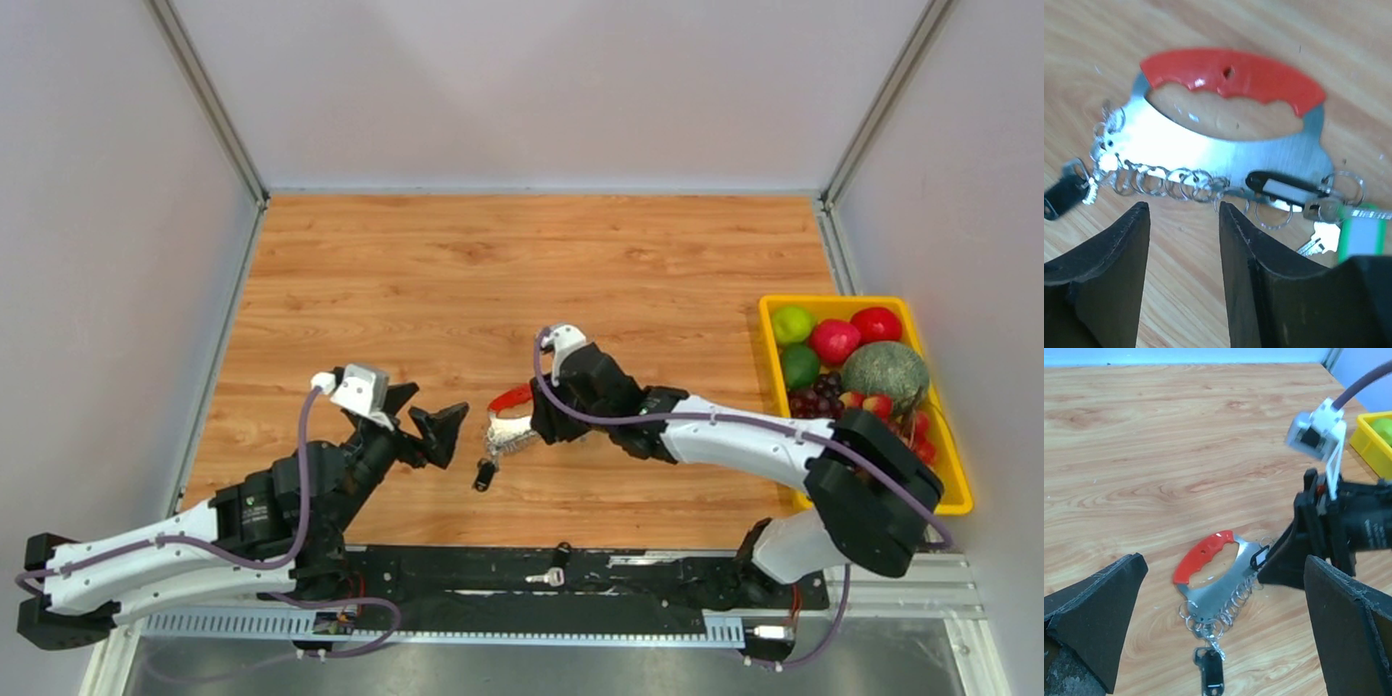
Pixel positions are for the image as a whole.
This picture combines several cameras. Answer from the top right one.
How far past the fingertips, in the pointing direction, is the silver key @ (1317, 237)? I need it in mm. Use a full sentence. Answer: The along-axis distance from the fingertips to the silver key @ (1317, 237) works out to 10 mm.
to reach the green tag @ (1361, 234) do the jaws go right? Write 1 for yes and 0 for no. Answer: 1
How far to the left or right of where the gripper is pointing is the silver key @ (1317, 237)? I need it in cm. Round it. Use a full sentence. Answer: The side-to-side move that centers the gripper on the silver key @ (1317, 237) is 9 cm to the right.
